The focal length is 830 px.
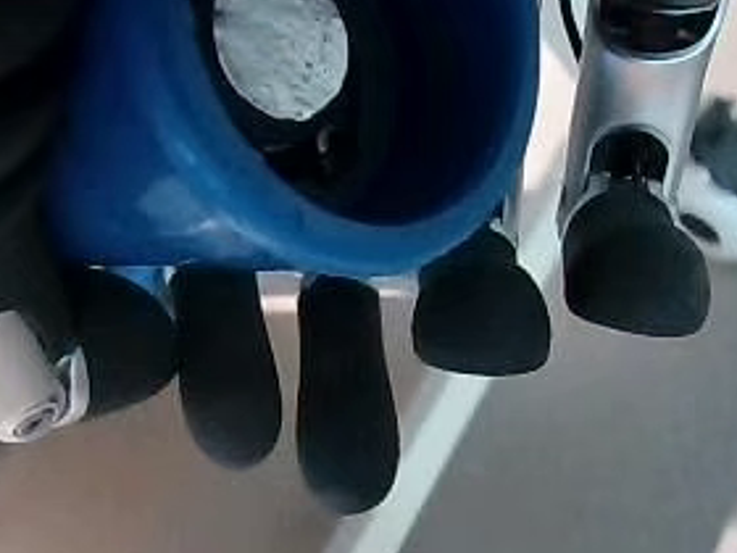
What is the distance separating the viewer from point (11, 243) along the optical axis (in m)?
0.08

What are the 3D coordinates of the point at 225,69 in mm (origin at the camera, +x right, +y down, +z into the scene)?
(-13, -19, 82)

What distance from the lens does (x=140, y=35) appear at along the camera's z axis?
0.215 feet

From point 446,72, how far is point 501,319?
0.169 ft

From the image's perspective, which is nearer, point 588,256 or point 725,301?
point 588,256

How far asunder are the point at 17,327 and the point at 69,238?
0.01 metres

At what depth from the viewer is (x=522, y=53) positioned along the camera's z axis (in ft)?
0.28

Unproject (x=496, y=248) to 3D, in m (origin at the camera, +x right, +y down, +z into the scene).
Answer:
(0.021, -0.004, 0.138)

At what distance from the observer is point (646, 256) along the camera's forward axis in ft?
0.40

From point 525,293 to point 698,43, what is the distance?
43 mm

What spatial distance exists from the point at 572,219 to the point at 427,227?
61 millimetres

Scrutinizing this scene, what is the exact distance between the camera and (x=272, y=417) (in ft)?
0.41

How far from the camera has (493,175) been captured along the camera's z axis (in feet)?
0.27

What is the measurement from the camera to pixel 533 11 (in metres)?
0.08

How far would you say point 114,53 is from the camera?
0.221 feet

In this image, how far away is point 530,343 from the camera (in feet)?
0.43

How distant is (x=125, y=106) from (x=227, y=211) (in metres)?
0.01

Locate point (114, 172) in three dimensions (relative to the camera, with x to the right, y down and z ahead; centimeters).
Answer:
(-2.2, -0.9, 7.5)

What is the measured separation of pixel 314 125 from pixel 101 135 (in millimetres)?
24
